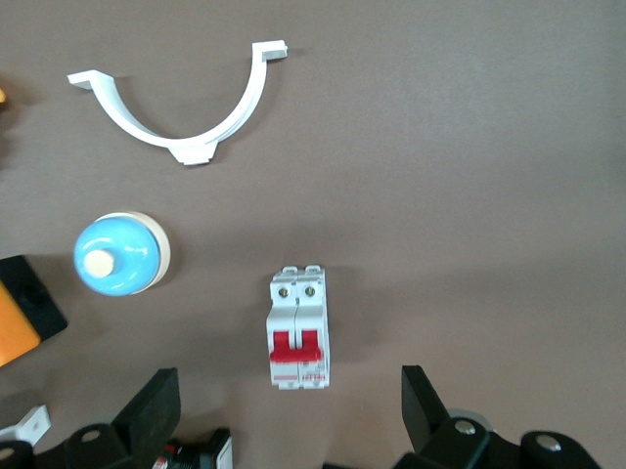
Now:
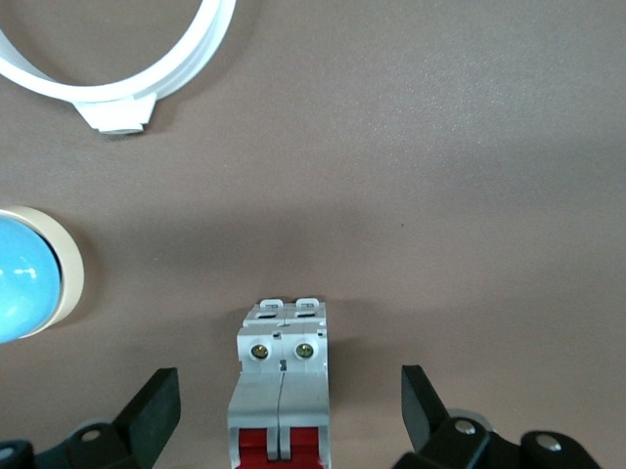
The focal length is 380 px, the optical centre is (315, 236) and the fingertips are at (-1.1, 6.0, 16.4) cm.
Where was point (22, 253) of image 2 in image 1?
[139, 239]
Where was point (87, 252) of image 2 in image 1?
[172, 239]
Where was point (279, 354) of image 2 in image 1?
[295, 294]
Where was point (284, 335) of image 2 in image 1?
[297, 283]
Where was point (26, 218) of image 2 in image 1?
[138, 218]
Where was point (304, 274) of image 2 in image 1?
[310, 250]
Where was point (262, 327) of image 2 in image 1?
[285, 280]
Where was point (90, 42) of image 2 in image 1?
[176, 109]
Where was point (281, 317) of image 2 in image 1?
[295, 275]
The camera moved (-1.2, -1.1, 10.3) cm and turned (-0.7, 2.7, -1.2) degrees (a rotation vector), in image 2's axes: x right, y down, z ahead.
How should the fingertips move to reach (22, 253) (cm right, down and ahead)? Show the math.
Same point in image 1: (139, 239)
Lens distortion: small
With the camera's turn undone = (139, 239) rotated by (0.7, -2.7, 1.2) degrees = (117, 230)
Shift in x = 117 - 22 = 95 px
Pixels from centre = 117 - 315 = -198 px
Depth = (focal length * move right - pixels from centre * move ahead) / shift = (380 * (-1.2) - (-198) * 10.3) / 95 = (-456 - (-2039.4)) / 95 = 1583.4 / 95 = 16.7 cm
Right of the camera = (x - centre x) * depth / focal length = (22 - 315) * 16.7 / 380 = -12.9 cm
Down from the camera = (y - centre y) * depth / focal length = (253 - 236) * 16.7 / 380 = 0.7 cm
From the fingertips = (right, down, depth) - fingertips = (-12.9, 0.7, 16.7) - (-1.1, 6.0, 16.4) = (-11.8, -5.3, 0.3) cm
Would the fingertips close on that exact spot? no
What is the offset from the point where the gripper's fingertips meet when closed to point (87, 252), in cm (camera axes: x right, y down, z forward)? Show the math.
Same point in image 1: (172, 239)
Lens distortion: small
With the camera's turn undone = (172, 239) rotated by (0.7, -2.7, 1.2) degrees = (151, 231)
Shift in x = 151 - 87 = 64 px
Pixels from centre = 151 - 315 = -164 px
Depth = (focal length * move right - pixels from centre * move ahead) / shift = (380 * (-1.2) - (-164) * 10.3) / 64 = (-456 - (-1689.2)) / 64 = 1233.2 / 64 = 19.3 cm
Right of the camera = (x - centre x) * depth / focal length = (87 - 315) * 19.3 / 380 = -11.6 cm
Down from the camera = (y - centre y) * depth / focal length = (252 - 236) * 19.3 / 380 = 0.8 cm
From the fingertips = (right, down, depth) - fingertips = (-11.6, 0.8, 19.3) - (-1.1, 6.0, 16.4) = (-10.5, -5.2, 2.9) cm
Would the fingertips close on that exact spot? no
